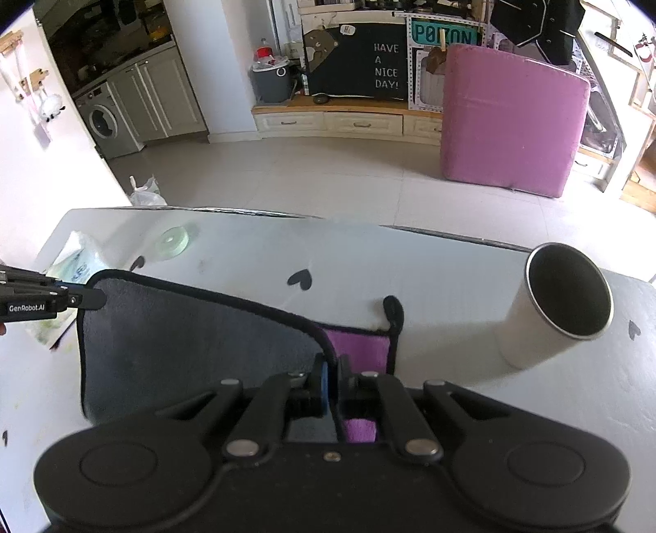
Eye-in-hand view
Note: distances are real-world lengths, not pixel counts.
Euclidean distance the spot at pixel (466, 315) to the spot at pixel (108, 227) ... 59 cm
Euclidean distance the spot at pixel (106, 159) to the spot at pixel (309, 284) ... 336 cm
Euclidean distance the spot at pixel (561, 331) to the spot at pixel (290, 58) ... 220 cm
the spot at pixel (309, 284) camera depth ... 33 cm
